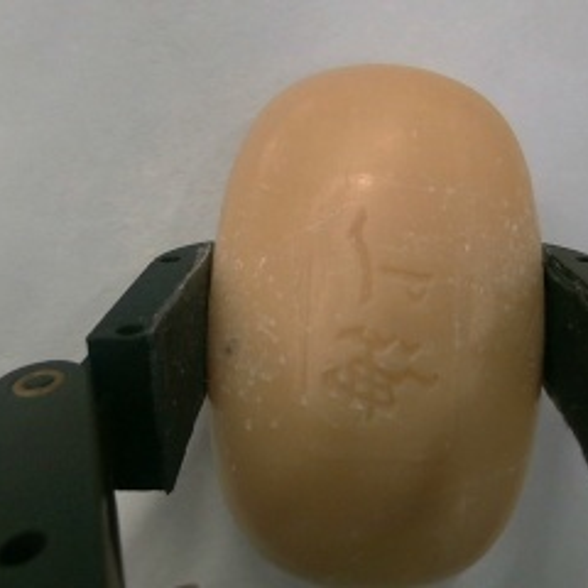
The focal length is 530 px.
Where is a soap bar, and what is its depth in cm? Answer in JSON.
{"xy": [376, 305], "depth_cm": 7.9}
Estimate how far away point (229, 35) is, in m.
0.117
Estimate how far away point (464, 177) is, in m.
0.085
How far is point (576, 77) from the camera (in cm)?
11.7
